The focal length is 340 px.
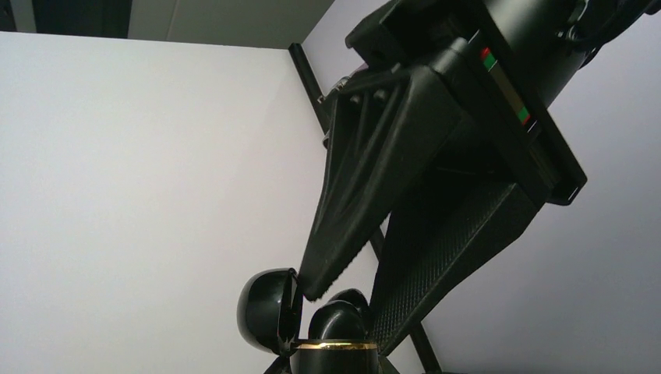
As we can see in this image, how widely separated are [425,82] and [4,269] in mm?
641

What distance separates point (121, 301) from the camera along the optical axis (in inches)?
21.51

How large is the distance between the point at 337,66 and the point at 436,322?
69.5 centimetres

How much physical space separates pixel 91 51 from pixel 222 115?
263mm

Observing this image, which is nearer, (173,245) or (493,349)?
(173,245)

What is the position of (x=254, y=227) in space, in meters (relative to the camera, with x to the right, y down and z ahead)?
(-0.168, 0.080, 0.724)

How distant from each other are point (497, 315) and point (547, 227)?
0.752 ft

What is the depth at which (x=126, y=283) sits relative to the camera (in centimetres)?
55.9

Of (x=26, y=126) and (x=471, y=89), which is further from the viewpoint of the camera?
(x=26, y=126)

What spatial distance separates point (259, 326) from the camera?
0.346 feet

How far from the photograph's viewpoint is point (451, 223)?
0.13 m

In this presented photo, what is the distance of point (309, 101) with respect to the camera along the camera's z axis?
3.094ft

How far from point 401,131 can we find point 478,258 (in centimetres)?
5.9

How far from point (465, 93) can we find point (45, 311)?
0.64 meters

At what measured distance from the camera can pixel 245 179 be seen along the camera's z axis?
0.75 meters

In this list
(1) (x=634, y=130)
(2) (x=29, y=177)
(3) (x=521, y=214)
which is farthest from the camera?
(2) (x=29, y=177)

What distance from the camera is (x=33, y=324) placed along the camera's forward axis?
1.571ft

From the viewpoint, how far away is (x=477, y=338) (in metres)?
0.76

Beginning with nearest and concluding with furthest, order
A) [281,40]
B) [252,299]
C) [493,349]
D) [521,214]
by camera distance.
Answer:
[252,299]
[521,214]
[493,349]
[281,40]

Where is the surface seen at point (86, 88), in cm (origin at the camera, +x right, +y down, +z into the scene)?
(-45.1, -18.6, 61.4)

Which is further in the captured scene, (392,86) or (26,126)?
(26,126)

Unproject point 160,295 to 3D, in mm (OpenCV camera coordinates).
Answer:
(-298, 183, 582)

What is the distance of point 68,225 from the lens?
537 mm
